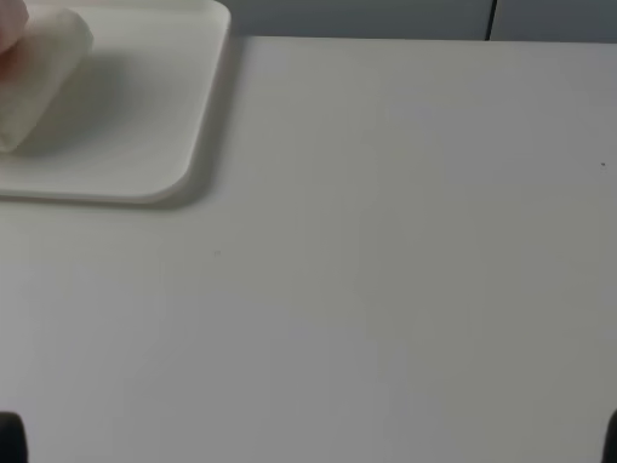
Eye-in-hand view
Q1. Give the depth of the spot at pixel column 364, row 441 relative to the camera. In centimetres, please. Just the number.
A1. 39.5

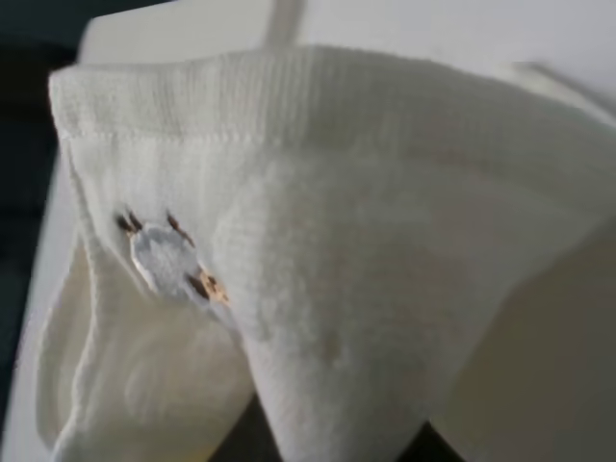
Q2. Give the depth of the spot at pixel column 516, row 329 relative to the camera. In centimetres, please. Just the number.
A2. 17.6

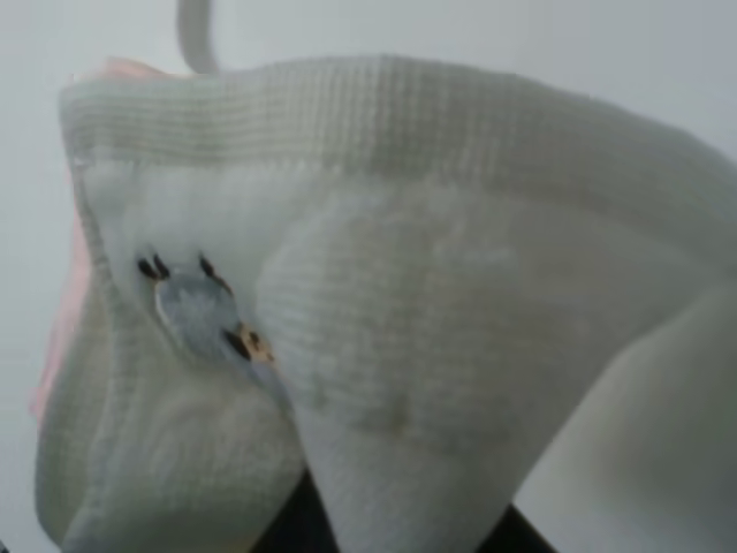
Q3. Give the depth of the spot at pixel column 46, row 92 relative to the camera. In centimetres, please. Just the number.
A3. 41.5

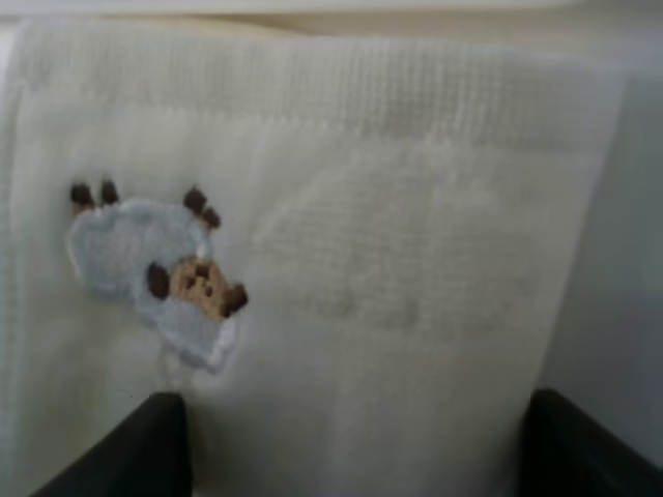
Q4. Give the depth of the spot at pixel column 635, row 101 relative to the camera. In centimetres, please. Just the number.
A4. 11.2

